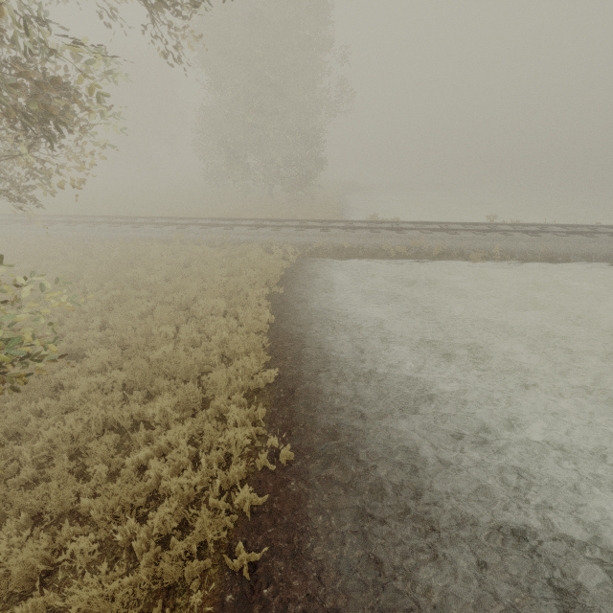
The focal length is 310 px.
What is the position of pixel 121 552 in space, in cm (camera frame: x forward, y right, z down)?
(435, -263, 348)

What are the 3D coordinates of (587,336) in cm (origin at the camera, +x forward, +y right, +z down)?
(988, 906, 97)

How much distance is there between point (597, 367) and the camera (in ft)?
27.8

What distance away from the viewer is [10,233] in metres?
17.0

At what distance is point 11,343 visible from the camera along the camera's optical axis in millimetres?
3229

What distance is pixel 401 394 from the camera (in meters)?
7.23

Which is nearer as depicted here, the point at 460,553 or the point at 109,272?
the point at 460,553

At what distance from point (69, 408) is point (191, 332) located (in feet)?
10.9

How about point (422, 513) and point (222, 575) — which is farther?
point (422, 513)

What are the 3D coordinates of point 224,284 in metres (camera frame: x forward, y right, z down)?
(11.77, -3.14, -0.83)

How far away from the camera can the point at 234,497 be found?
482 centimetres

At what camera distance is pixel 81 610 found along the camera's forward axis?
3496 millimetres

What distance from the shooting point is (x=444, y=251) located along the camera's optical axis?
50.8 feet

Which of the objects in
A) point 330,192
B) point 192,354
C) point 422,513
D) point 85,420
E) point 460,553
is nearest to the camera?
point 460,553

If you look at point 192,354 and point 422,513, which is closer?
point 422,513

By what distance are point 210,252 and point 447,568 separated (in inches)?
552

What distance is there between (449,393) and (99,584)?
278 inches

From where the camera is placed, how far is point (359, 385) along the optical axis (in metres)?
7.44

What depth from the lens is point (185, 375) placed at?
292 inches

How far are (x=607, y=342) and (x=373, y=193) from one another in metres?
29.1

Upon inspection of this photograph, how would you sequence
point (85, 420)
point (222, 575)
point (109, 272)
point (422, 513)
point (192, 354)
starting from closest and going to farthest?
point (222, 575) → point (422, 513) → point (85, 420) → point (192, 354) → point (109, 272)
